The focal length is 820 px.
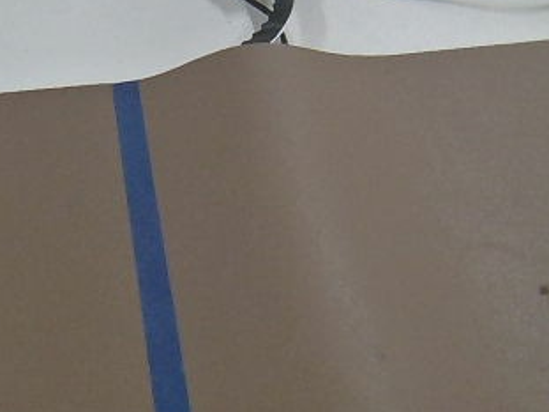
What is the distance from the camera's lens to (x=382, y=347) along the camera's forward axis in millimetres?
246

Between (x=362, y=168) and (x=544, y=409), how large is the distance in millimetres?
101

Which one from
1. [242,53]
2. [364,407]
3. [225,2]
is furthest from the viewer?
[225,2]

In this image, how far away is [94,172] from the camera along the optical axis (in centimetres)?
28.3

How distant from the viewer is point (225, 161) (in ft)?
0.95

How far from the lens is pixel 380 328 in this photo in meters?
0.25

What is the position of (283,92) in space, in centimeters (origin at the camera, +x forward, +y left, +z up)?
(31.5, -0.3, 4.2)

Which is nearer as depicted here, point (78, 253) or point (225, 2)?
point (78, 253)

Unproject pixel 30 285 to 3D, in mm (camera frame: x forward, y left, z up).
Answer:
(250, 76, -25)

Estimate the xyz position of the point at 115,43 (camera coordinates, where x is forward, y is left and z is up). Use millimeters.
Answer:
(493, 95, 97)

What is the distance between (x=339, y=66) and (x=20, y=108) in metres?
0.12

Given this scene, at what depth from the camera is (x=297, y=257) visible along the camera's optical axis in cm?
26.5

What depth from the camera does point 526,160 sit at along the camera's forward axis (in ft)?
0.99

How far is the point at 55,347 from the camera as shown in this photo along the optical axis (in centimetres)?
23.7

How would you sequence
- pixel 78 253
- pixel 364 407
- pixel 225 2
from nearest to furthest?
1. pixel 364 407
2. pixel 78 253
3. pixel 225 2

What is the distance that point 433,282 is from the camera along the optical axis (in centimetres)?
26.3

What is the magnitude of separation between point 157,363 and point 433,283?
0.297 feet

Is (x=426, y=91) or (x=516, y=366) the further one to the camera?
(x=426, y=91)

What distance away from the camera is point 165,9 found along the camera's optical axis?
0.52 m

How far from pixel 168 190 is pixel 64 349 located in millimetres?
70

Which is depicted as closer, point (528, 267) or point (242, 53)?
point (528, 267)

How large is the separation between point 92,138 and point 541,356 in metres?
0.17

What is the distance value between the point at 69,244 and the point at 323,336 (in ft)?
0.28
